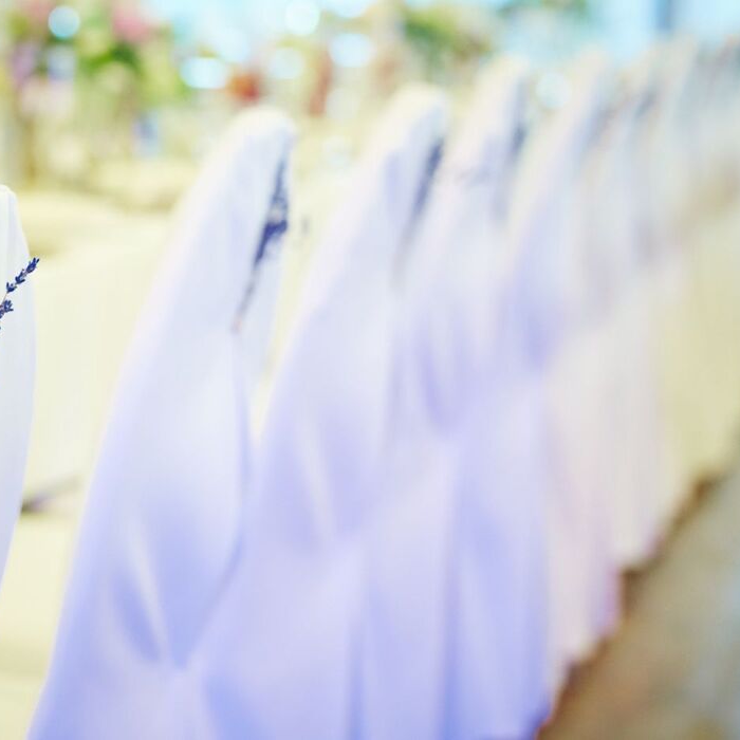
From where the picture was taken, pixel 328,392 is about 6.5 ft away.
Pixel 159,480 lies at a distance from the purple lavender flower at 269,237 of about 1.0 ft.
The segment joining pixel 124,608 and pixel 124,503 has a length of 0.4 ft.
The z-distance from the camera to the purple lavender flower at 269,237 is 6.1 ft.
The camera is separated from pixel 124,608 by 5.6 ft.
